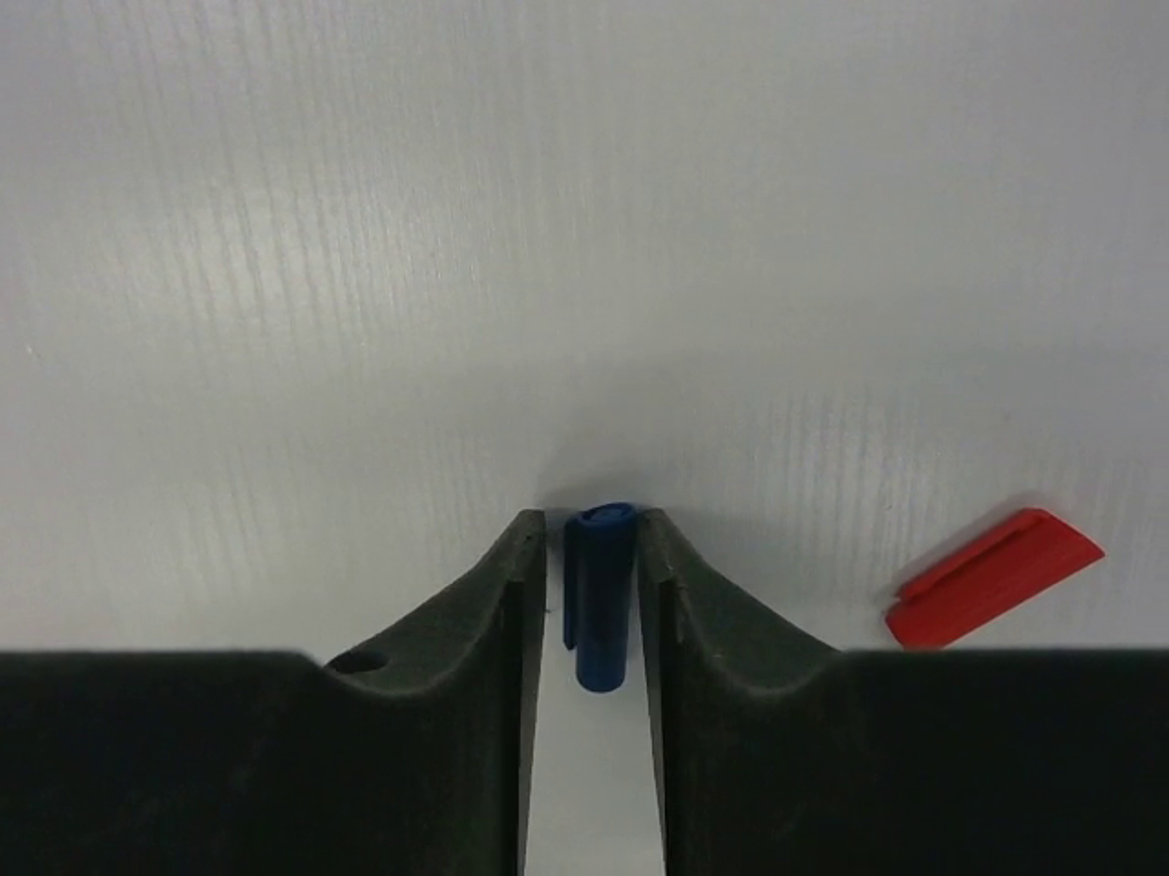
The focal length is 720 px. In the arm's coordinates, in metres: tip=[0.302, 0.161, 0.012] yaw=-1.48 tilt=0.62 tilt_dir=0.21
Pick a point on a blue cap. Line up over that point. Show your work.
Blue cap: at (603, 533)
Going straight down, the gripper lands at: (591, 523)
Offset right in the image ≈ 0.003 m
Offset up in the image ≈ 0.001 m
Image right, in the arm's axes = (cos(yaw), sin(yaw)) = (cos(-1.48), sin(-1.48)) = (0.091, -0.996)
Image up, in the arm's axes = (-sin(yaw), cos(yaw)) = (0.996, 0.091)
Move = offset right × image right + offset up × image up = 0.003 × (0.091, -0.996) + 0.001 × (0.996, 0.091) = (0.001, -0.003) m
Target = tip + move = (0.302, 0.161) + (0.001, -0.003) = (0.303, 0.158) m
Length of the move = √(0.001² + (-0.003)²) = 0.003 m
Lined up before the move (within 0.02 m)? 0.003 < 0.02, so yes
